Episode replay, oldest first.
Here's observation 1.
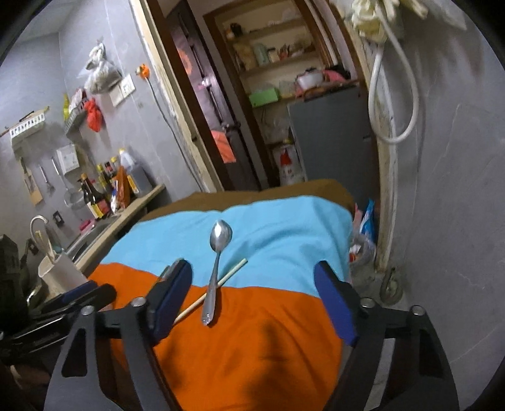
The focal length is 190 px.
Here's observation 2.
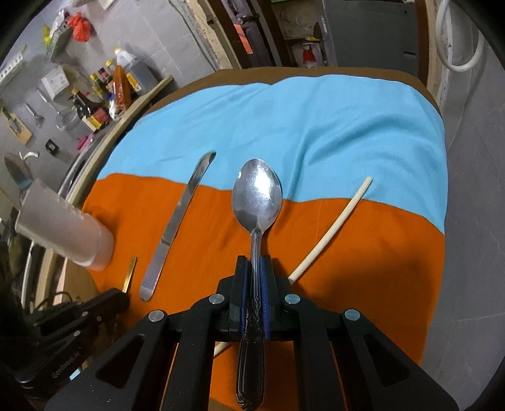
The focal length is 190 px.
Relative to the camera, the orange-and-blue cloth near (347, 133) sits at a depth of 138 mm.
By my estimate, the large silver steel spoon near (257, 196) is 143 mm from the camera.
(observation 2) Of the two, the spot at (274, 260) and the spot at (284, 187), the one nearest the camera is the spot at (274, 260).
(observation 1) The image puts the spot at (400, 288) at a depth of 671 mm.
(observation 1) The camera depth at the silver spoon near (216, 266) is 251 mm.
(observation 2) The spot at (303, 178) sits 143 mm from the camera.
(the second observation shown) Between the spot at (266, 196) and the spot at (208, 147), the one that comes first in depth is the spot at (266, 196).
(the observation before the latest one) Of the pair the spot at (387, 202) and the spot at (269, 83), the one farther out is the spot at (269, 83).
